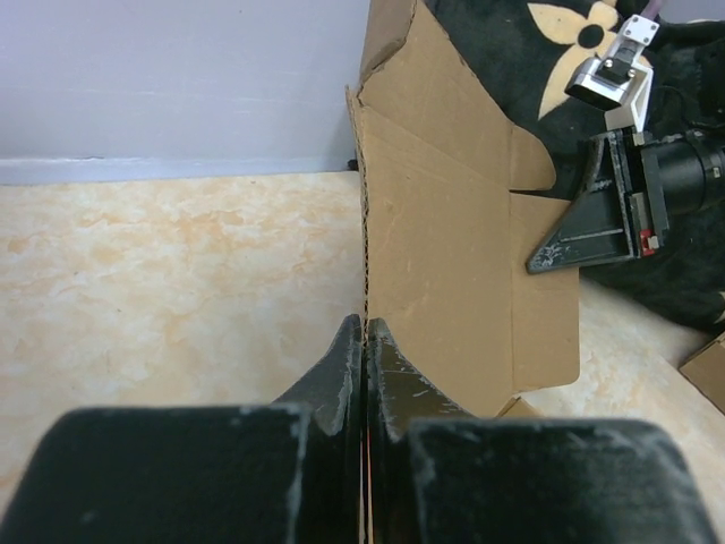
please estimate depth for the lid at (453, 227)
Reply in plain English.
The depth is 0.259 m.
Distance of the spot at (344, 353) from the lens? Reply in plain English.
Maybe 0.111 m.
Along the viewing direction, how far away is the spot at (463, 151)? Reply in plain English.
0.270 m, roughly.
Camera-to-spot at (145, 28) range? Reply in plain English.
Close to 0.441 m.
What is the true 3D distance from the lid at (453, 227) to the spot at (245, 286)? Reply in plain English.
Best guess: 0.265 m.
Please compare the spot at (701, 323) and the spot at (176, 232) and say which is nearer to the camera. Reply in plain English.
The spot at (176, 232) is closer to the camera.
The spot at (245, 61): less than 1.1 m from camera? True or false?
true
